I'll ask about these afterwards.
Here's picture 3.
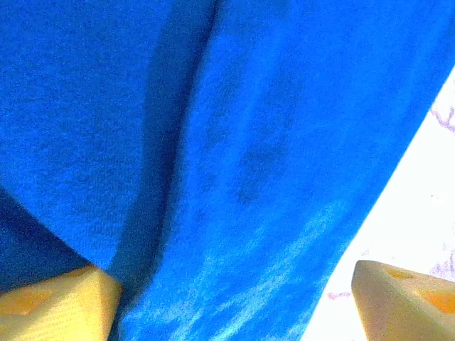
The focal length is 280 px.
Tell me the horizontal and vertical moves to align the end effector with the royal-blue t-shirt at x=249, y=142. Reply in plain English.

It needs 0.4 centimeters right and 4.1 centimeters up.

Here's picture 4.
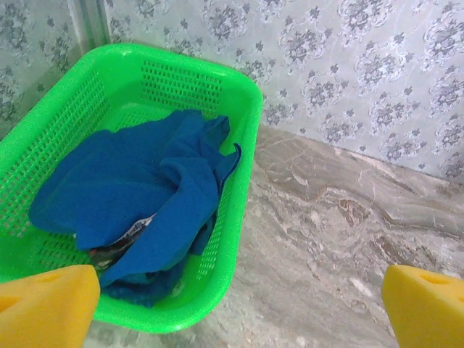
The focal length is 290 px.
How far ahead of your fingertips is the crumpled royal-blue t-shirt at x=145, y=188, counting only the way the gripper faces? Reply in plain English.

Approx. 20.1 centimeters.

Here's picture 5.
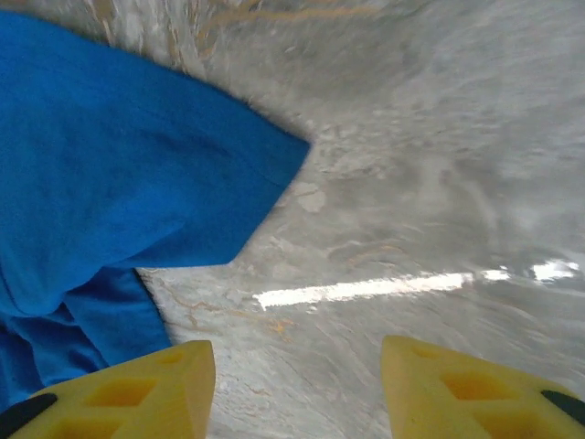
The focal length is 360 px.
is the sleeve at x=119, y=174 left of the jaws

Yes.

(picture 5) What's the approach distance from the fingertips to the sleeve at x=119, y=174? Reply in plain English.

8.7 centimeters along the approach axis.

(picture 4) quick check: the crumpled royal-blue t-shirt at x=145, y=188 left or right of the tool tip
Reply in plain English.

Looks like left.

